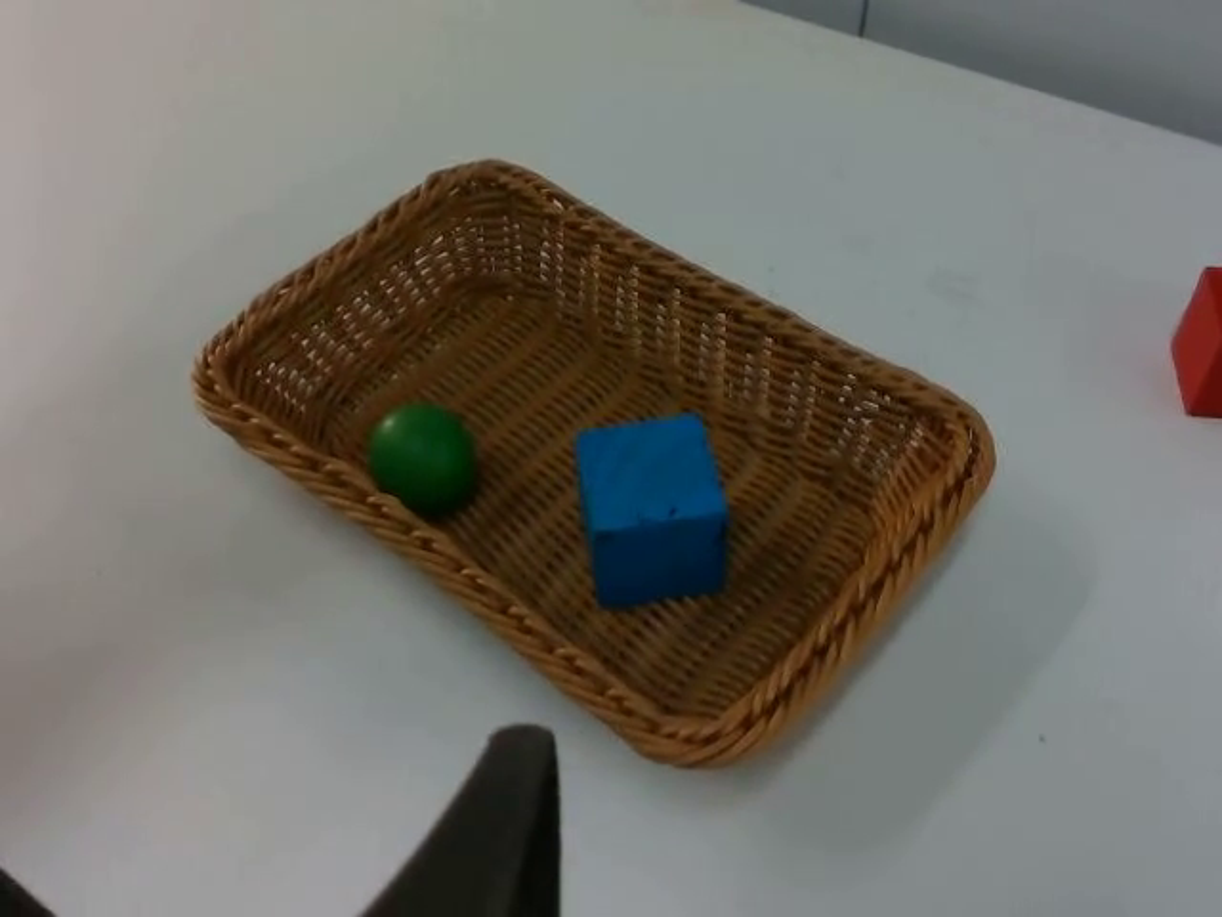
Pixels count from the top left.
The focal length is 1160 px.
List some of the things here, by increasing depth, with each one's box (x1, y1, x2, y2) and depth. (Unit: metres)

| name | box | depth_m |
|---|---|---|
| blue cube | [577, 415, 727, 608] | 0.423 |
| green ball | [369, 403, 477, 518] | 0.464 |
| red block | [1172, 267, 1222, 416] | 0.535 |
| brown wicker basket | [193, 162, 995, 766] | 0.577 |

